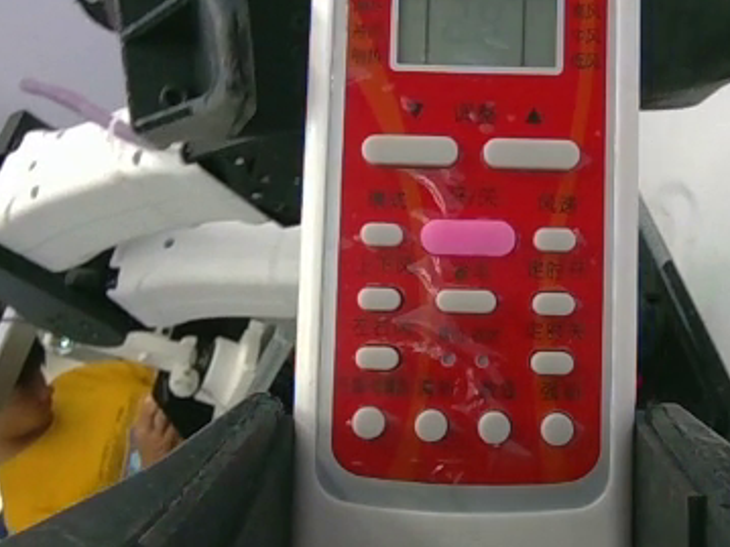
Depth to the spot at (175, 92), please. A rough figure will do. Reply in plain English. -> From the viewpoint of this photo, the spot at (175, 92) is 8 inches away.
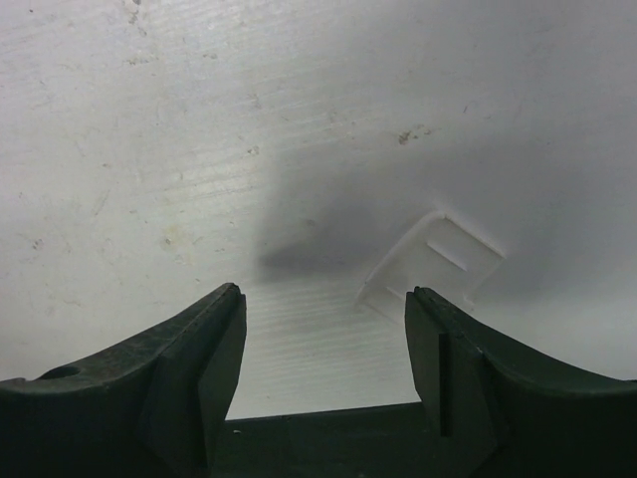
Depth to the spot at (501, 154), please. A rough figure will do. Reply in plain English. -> From the viewpoint of this photo, the spot at (501, 154) is 5 inches away.
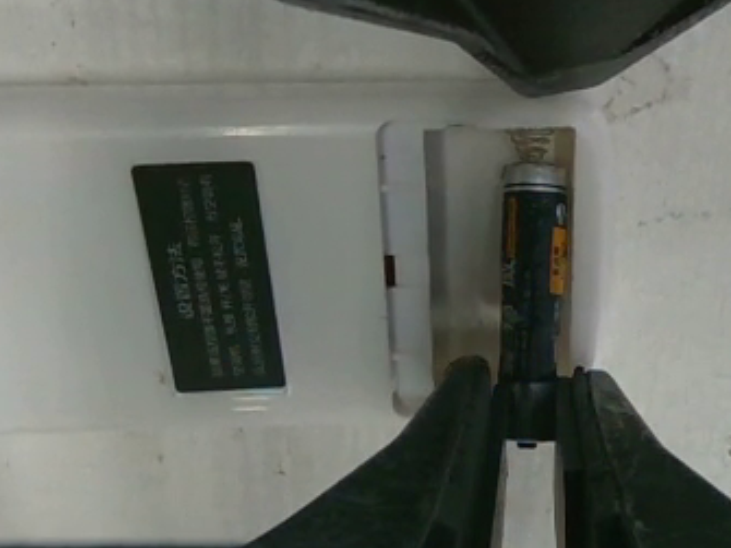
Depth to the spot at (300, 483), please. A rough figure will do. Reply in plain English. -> From the viewpoint of this photo, the spot at (300, 483) is 7 inches away.
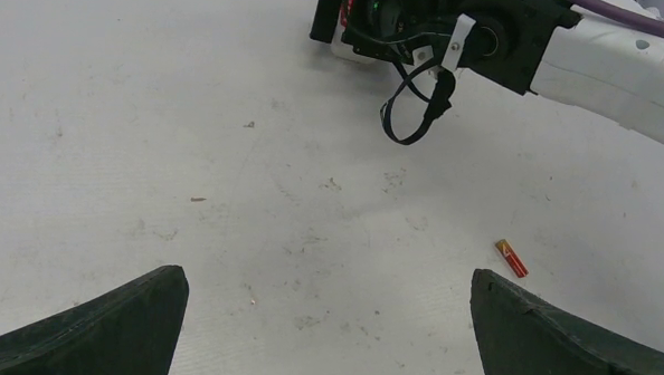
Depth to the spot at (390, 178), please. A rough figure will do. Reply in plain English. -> From the viewpoint of this photo, the spot at (390, 178) is 19 inches away.
